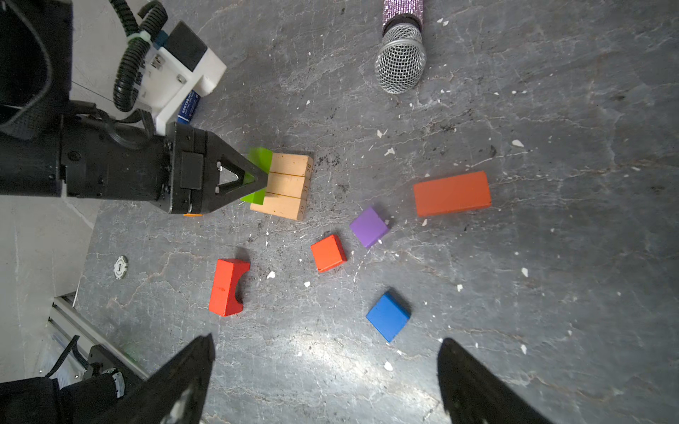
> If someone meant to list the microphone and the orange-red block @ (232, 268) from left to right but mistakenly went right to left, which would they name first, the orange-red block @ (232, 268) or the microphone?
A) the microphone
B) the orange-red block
A
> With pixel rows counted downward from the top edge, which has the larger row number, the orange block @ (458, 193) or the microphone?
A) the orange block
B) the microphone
A
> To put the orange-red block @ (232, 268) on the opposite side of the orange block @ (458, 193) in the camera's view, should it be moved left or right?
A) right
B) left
A
